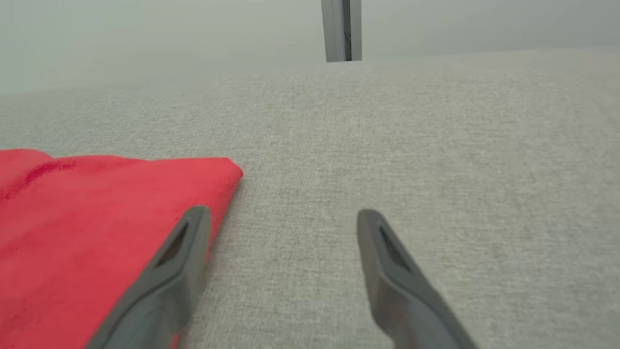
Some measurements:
[request] How far away does pixel <548, 280> sit from the point where this was shot (centimetres)? Write numbers in words.
[reply] sixteen centimetres
[request] what's the real distance pixel <323, 145> to pixel <190, 127>
In centimetres, please. Write numbers in words.
[reply] twelve centimetres
[request] Camera distance of pixel <190, 127> (centimetres)? Write numbers in words.
[reply] thirty centimetres
[request] Please report the distance between the lens and pixel <323, 145>. In centimetres, please. Write numbers in words.
[reply] twenty-five centimetres
[request] What is the distance between the camera and pixel <278, 131> (centimetres)? Write numbers in words.
[reply] twenty-seven centimetres
[request] Tell me the distance from the viewpoint to pixel <371, 55>. In centimetres, please. Write numbers in words.
[reply] sixty-seven centimetres
[request] What's the straight distance from pixel <251, 222> over to pixel <278, 131> (centimetres)? Write numbers in words.
[reply] nine centimetres
